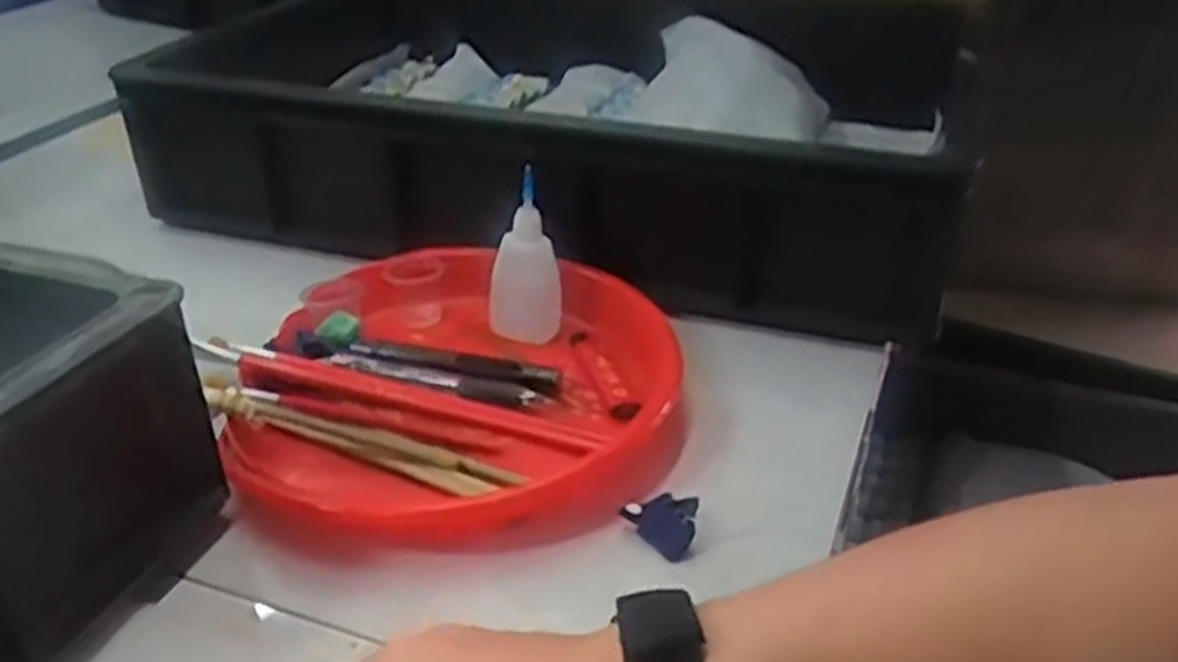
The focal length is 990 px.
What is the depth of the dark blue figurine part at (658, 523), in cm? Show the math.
Edges: (619, 513), (697, 512)
Actual size ≈ 3.6 cm
Apparent size = sqrt((697 - 619)^2 + (513 - 512)^2) = 78 px
Distance = focal length * actual size / apparent size = 990 * 3.6 / 78 = 45.7 cm
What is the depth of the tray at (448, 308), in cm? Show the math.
Edges: (221, 432), (685, 432)
Actual size ≈ 25.6 cm
Apparent size = 685 - 221 = 464 px
Distance = focal length * actual size / apparent size = 990 * 25.6 / 464 = 54.6 cm
